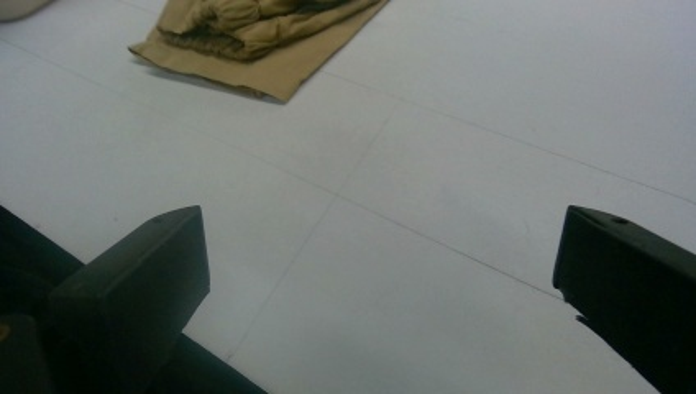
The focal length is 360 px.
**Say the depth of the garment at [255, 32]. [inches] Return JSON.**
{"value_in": 10.6}

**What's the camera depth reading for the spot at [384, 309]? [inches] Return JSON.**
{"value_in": 7.3}

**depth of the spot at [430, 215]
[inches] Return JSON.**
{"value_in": 8.3}

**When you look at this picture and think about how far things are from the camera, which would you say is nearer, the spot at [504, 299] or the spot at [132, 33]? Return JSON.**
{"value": "spot at [504, 299]"}

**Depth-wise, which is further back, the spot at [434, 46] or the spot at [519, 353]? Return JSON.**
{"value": "spot at [434, 46]"}

